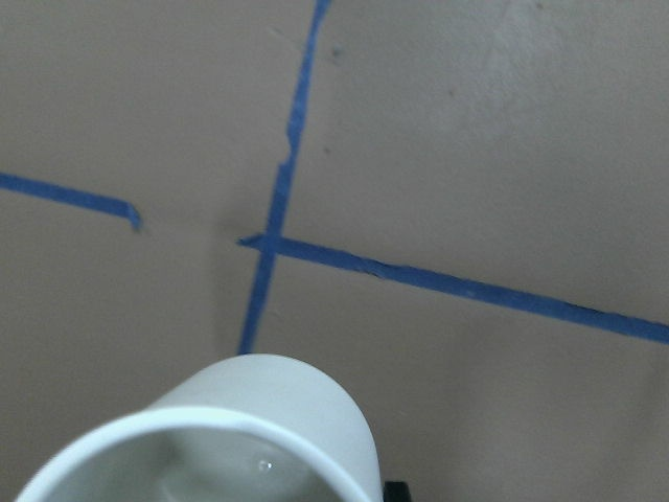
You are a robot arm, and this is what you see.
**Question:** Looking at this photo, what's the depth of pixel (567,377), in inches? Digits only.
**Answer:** 9.8

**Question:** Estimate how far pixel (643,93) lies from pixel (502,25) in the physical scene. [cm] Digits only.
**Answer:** 8.0

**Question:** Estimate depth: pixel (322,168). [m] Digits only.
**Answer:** 0.268

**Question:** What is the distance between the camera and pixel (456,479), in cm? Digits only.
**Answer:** 25.4

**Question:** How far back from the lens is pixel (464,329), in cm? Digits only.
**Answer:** 25.6

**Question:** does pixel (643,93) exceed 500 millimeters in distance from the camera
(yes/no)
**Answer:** No.

